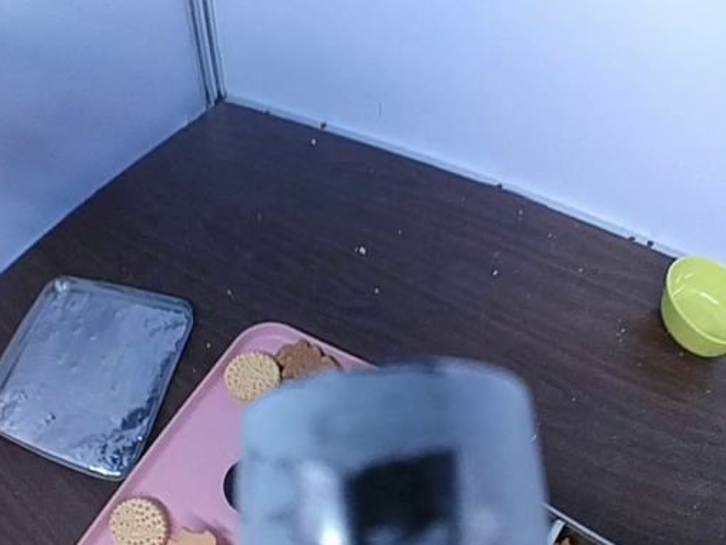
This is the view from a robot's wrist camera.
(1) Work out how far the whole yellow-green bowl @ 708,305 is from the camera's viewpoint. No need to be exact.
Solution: Approximately 43 cm.
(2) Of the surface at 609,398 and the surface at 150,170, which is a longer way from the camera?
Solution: The surface at 150,170.
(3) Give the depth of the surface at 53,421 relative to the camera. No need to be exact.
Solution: Approximately 36 cm.
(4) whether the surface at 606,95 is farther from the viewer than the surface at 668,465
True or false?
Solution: True.
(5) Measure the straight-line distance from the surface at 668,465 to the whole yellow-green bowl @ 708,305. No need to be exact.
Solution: Approximately 19 cm.
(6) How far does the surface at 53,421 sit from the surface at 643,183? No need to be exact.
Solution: Approximately 66 cm.
